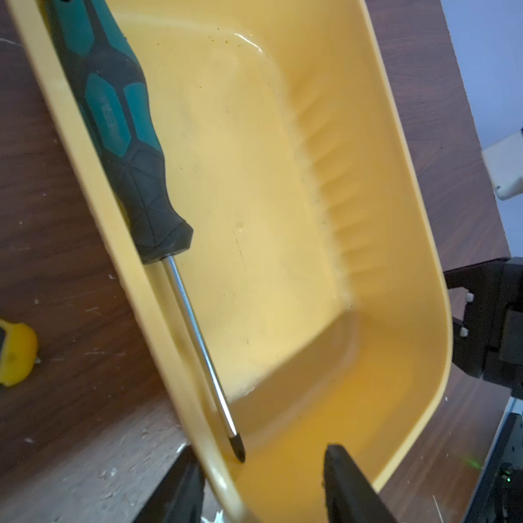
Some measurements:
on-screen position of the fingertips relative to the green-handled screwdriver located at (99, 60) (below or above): below
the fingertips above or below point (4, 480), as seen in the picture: above
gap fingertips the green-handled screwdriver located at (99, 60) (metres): 0.141
